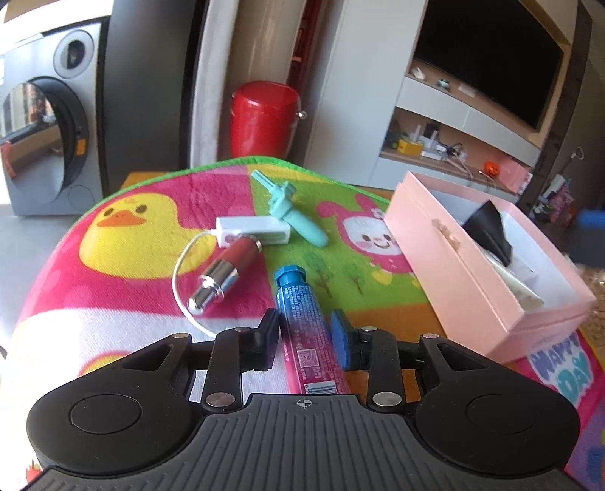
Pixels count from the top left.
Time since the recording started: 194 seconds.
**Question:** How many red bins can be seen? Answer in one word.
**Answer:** One

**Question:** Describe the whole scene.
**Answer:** A black gripper reaches over a colourful cartoon-patterned cloth holding a few small items and an open pink box. Behind it are a front-loading washing machine, a red bin and a wall unit with a large dark screen.

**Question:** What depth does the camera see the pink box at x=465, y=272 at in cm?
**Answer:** 18.1 centimeters

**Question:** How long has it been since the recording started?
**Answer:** It has been 194 seconds since the recording started.

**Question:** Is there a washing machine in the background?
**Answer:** Yes, a front-loading washing machine stands in the background.

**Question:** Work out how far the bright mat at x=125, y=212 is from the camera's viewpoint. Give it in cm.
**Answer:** 21.7 centimeters

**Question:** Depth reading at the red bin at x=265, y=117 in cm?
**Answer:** 87.6 centimeters

